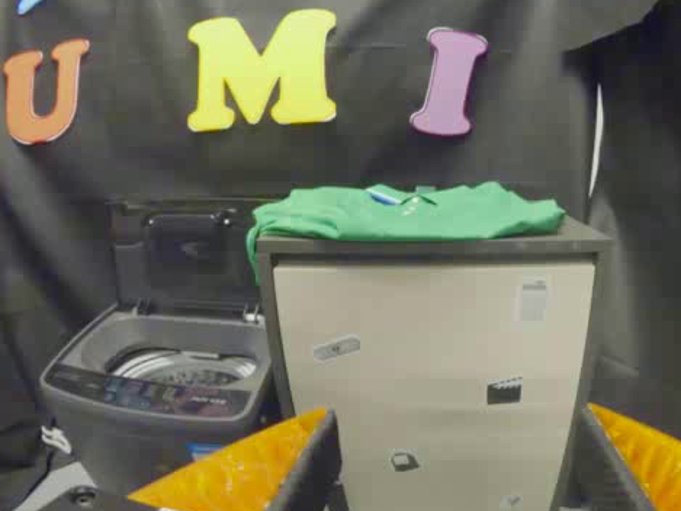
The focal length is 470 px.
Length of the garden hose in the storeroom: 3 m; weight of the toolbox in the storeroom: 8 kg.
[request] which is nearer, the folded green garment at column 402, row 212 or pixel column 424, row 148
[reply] The folded green garment at column 402, row 212
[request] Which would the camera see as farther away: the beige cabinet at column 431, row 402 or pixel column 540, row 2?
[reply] Pixel column 540, row 2
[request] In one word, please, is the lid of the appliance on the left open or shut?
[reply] Open
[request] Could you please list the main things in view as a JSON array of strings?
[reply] ["washing machine", "green garment", "beige cabinet", "stickers", "colourful letters", "black curtain", "orange gripper fingers"]
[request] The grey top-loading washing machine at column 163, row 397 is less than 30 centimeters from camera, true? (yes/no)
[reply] No
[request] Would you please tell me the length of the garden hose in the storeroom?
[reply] The garden hose in the storeroom is 3 m long.
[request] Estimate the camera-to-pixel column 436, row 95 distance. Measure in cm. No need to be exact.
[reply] 102 centimeters
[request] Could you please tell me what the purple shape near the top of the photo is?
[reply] The letter I
